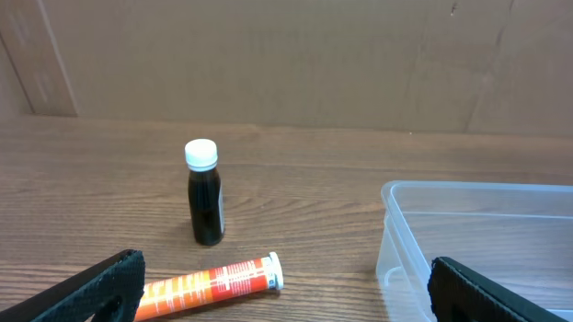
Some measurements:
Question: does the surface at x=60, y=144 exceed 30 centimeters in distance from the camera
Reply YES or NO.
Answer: YES

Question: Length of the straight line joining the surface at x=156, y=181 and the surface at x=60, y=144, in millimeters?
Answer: My estimate is 228 millimeters.

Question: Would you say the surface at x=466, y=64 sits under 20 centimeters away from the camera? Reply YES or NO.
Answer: NO

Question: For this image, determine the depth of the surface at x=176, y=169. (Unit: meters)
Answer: It's 0.459 meters away.

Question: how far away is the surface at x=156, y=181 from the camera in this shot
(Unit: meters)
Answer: The depth is 0.427 meters.

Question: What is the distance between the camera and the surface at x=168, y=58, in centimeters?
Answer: 55.6 centimeters, roughly.

